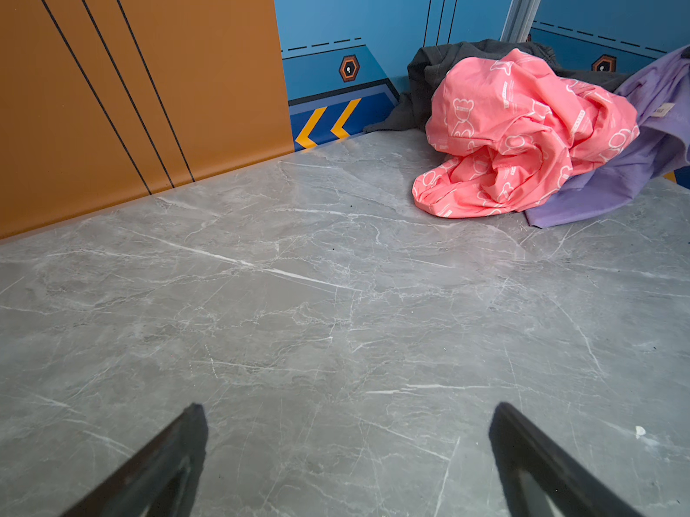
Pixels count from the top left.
**Please compute the straight-line distance between pixel [320, 402] and the lavender cloth at [648, 147].
(1) 29 centimetres
(2) 53 centimetres
(3) 16 centimetres**
(2) 53 centimetres

**Answer this for the image: pixel [320, 402] closer to the camera than pixel [142, 308]?
(1) No
(2) Yes**
(2) Yes

**What depth would a depth sensor at the camera report for the lavender cloth at [648, 147]?
(1) 10 centimetres
(2) 20 centimetres
(3) 38 centimetres
(4) 76 centimetres**
(3) 38 centimetres

**please estimate depth for pixel [513, 317]
(1) 20 centimetres
(2) 34 centimetres**
(2) 34 centimetres

